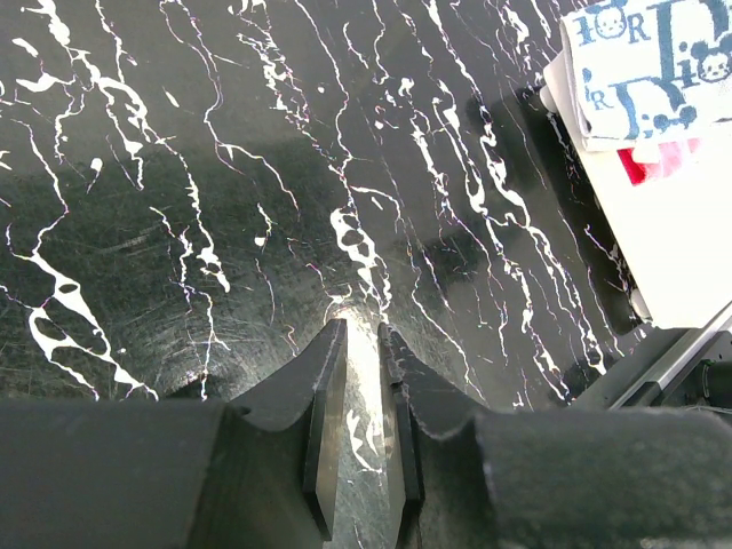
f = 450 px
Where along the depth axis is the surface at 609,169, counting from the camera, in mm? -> roughly 410 mm
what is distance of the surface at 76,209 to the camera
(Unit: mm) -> roughly 214 mm
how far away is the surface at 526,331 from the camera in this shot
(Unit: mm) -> roughly 353 mm
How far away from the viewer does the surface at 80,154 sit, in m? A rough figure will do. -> roughly 0.22 m
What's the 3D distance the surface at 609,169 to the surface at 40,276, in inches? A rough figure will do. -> roughly 17 in
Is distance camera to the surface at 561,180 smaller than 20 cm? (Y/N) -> N
